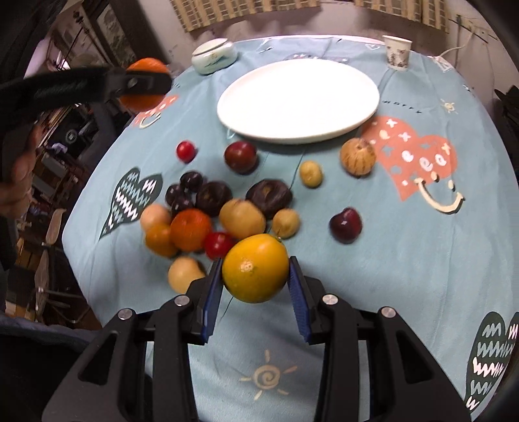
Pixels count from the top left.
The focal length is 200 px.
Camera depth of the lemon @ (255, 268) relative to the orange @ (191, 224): closer.
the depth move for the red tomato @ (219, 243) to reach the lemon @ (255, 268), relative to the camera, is closer
